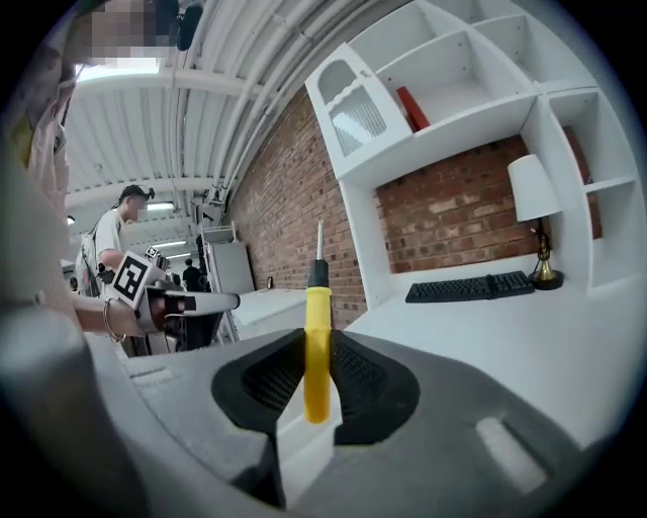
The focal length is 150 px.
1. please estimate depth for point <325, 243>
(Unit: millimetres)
I'd say 1089 millimetres.
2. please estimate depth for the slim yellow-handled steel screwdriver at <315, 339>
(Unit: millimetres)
I'd say 101 millimetres.
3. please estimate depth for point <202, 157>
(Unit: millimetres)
I'd say 1777 millimetres.
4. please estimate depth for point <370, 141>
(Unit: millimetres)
I'd say 409 millimetres.
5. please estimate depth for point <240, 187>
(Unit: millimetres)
I'd say 2307 millimetres.
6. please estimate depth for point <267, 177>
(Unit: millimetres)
I'd say 1563 millimetres.
